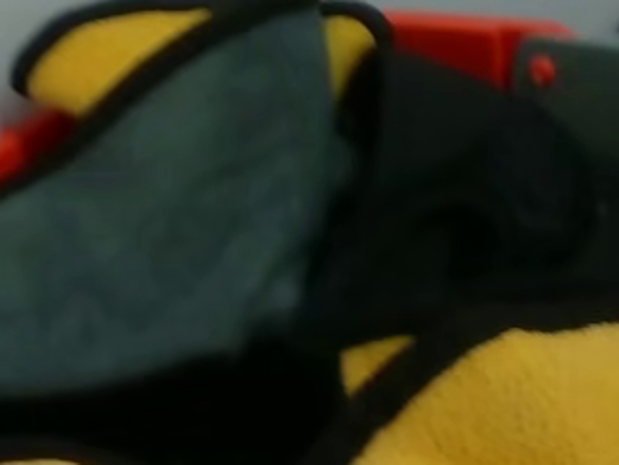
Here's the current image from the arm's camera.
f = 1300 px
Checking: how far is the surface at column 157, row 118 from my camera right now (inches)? About 14.4 inches
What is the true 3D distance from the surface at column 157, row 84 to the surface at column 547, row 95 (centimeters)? About 12.7 centimeters
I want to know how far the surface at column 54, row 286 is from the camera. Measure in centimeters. About 35.1 centimeters
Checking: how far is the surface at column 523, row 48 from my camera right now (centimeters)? About 41.8 centimeters
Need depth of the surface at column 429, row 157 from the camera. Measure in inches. About 14.1 inches
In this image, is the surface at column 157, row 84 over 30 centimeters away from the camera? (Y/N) Y
